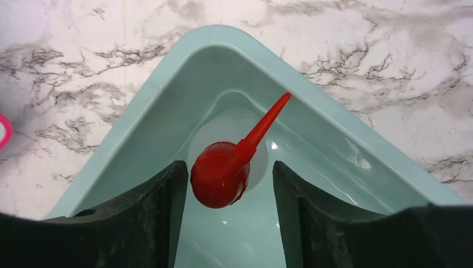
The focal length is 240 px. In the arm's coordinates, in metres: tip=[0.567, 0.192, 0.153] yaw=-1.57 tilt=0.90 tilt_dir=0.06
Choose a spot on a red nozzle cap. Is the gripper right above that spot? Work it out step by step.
Red nozzle cap: pixel (220, 175)
Going straight down, the gripper lands at: (229, 166)
Offset right in the picture ≈ -0.002 m
Offset up in the picture ≈ -0.002 m
Picture right, in the arm's axes = (cos(yaw), sin(yaw)) = (cos(-1.57), sin(-1.57)) = (0.001, -1.000)
Picture up, in the arm's axes = (-sin(yaw), cos(yaw)) = (1.000, 0.001)
Move = offset right × picture right + offset up × picture up = -0.002 × (0.001, -1.000) + (-0.002) × (1.000, 0.001) = (-0.002, 0.002) m
New position = tip + move = (0.567, 0.192) + (-0.002, 0.002) = (0.565, 0.194) m
Length of the move = √((-0.002)² + 0.002²) = 0.003 m
Lined up (within 0.02 m)? 0.003 < 0.02, so yes
